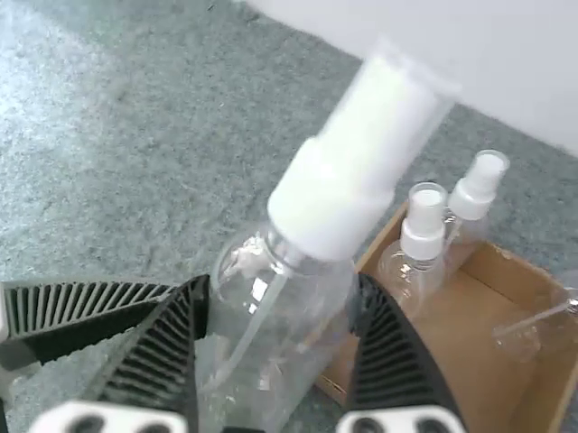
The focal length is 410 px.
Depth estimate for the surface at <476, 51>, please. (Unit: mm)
405 millimetres.
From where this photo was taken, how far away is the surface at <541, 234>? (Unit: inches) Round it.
15 inches.
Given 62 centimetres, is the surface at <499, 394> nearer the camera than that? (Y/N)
Y.
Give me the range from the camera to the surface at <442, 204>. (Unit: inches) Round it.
8 inches.
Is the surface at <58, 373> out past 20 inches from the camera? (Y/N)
N.
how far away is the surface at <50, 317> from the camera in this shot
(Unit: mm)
150 millimetres.
